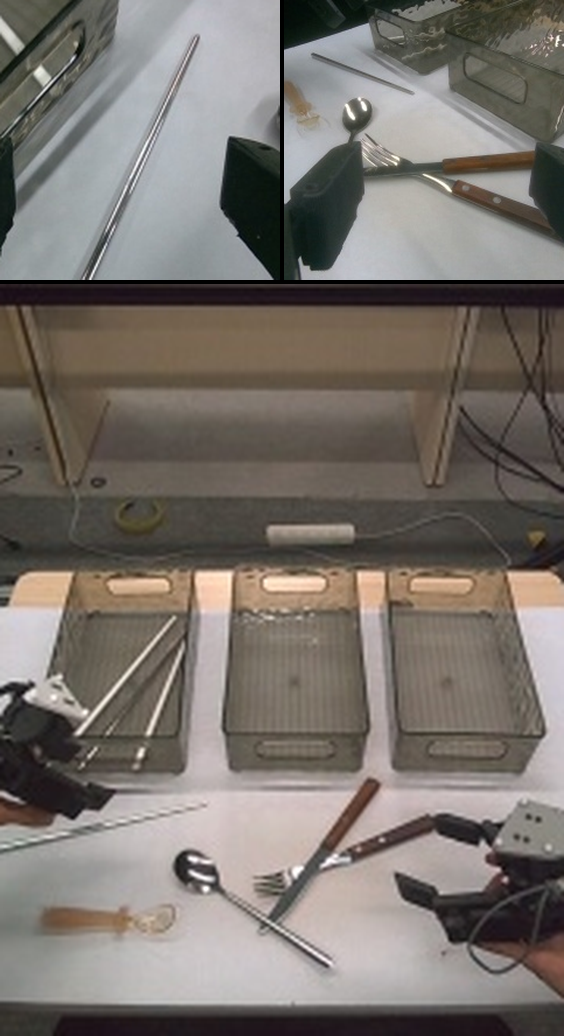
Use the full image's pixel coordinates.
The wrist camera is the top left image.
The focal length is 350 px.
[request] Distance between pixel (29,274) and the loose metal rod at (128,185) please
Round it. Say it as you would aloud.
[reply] Seven centimetres.
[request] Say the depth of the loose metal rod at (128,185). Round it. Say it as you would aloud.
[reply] Nineteen centimetres.
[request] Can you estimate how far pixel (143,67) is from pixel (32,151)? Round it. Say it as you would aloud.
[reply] Eight centimetres.
